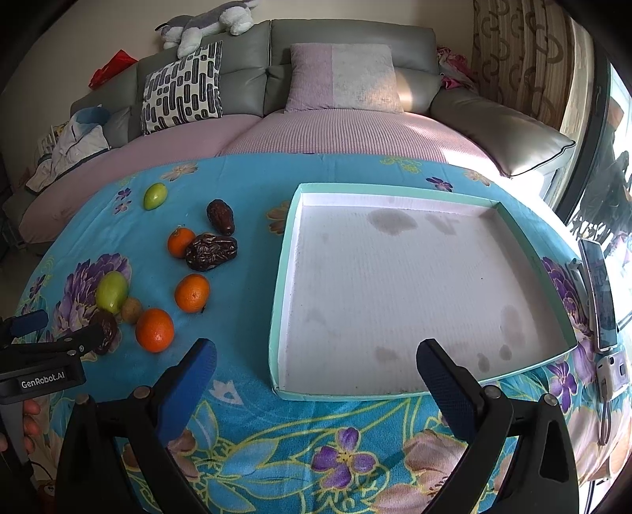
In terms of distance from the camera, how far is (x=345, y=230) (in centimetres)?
26.5

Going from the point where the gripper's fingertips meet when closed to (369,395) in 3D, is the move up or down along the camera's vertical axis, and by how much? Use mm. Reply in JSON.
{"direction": "down", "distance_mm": 43}

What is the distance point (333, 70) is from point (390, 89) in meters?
0.204

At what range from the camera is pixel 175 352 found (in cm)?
17.5

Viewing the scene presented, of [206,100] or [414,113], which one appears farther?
[414,113]

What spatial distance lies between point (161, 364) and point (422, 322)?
0.227m

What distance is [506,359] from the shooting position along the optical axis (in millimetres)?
157

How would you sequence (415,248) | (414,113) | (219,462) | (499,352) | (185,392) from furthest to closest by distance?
(414,113) → (415,248) → (499,352) → (219,462) → (185,392)

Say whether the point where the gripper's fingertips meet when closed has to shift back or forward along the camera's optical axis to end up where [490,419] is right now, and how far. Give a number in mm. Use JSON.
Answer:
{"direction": "back", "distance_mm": 82}

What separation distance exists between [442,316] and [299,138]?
0.480m

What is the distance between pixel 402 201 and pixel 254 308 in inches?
8.59

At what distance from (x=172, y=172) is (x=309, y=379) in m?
0.472

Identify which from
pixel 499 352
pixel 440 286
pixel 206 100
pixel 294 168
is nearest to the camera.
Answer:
pixel 499 352

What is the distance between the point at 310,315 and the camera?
198 mm

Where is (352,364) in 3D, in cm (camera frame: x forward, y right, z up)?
(17.0, 2.9, -6.9)

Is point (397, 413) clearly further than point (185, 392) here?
Yes

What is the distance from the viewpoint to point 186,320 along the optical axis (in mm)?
196

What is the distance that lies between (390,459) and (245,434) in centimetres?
10.0

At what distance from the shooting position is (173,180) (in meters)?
0.384

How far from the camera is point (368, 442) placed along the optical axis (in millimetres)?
130

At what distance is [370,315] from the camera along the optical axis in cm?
19.6

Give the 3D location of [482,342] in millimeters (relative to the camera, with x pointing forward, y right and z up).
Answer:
(172, 150, -63)

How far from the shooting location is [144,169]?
0.487 metres

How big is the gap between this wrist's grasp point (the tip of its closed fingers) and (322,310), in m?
0.072

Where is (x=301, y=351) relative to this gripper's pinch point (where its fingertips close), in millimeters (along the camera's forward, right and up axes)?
(49, -11, -24)

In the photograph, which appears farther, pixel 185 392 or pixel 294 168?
pixel 294 168

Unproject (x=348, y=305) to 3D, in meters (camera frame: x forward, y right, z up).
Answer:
(0.203, 0.029, -0.028)
